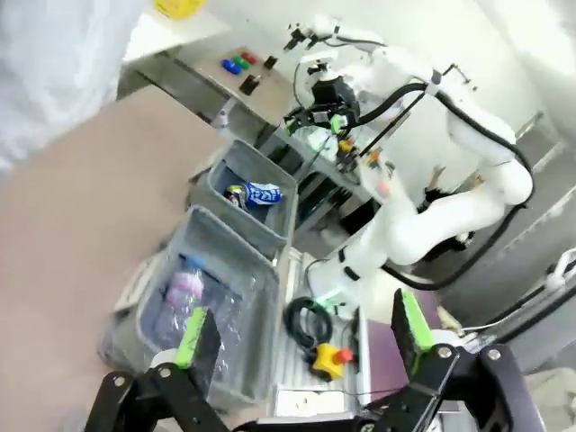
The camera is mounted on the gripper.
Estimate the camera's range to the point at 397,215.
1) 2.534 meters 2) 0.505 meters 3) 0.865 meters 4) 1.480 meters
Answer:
3
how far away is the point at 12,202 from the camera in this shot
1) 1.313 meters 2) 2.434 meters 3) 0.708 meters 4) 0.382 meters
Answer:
4
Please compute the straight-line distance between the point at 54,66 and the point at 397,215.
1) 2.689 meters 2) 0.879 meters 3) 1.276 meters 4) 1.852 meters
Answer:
2
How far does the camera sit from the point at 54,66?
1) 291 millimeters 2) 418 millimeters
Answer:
2
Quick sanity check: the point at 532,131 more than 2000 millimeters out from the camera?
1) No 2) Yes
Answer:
2
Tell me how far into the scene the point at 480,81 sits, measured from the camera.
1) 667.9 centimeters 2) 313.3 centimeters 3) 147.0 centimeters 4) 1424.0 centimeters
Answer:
2
